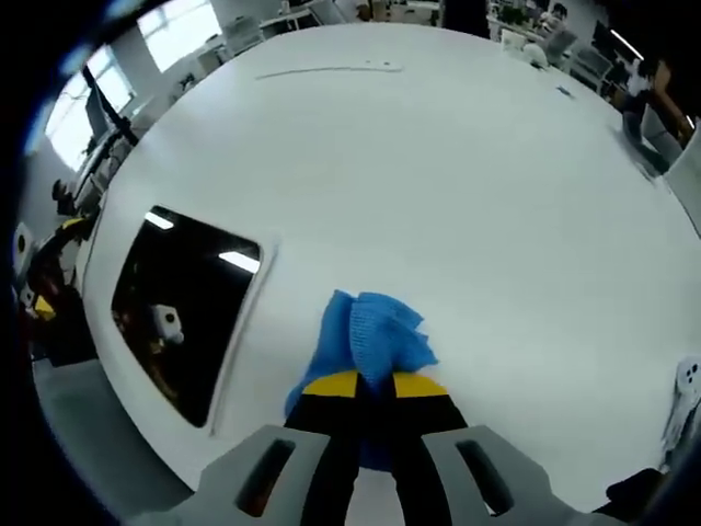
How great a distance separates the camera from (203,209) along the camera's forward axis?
186 mm

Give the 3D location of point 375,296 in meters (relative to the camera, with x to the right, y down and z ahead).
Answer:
(0.006, 0.014, 0.118)

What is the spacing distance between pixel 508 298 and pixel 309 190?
0.170 metres

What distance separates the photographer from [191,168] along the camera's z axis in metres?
0.220

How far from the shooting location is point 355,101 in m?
0.226

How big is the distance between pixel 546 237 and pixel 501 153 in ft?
0.313

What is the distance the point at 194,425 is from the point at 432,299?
203 millimetres

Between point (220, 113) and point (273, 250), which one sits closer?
point (273, 250)

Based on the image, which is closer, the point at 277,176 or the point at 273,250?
the point at 273,250

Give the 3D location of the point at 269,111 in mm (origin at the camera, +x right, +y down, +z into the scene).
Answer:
(-126, -212, 240)

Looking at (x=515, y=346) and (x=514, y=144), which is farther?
(x=514, y=144)

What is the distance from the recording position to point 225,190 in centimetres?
19.1

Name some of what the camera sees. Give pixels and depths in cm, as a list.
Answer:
- crumpled blue cleaning cloth [372,338]: 10.2 cm

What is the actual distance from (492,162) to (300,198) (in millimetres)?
175

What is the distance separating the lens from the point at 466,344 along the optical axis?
12.6 centimetres

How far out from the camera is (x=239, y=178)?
19.4 cm

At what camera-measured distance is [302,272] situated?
152mm

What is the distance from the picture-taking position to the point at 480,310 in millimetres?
133
